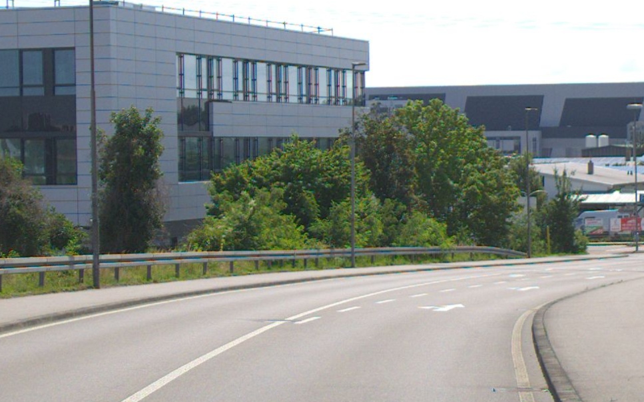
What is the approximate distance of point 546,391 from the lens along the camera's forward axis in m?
20.1

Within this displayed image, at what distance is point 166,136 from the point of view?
235 ft

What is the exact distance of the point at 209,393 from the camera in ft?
64.2

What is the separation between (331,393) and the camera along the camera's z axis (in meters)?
19.7

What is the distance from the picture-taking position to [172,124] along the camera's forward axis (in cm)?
7130

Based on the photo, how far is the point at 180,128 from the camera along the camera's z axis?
7156 centimetres

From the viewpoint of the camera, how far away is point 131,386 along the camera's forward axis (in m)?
20.2

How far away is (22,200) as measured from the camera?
58.8m

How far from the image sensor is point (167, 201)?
7141cm
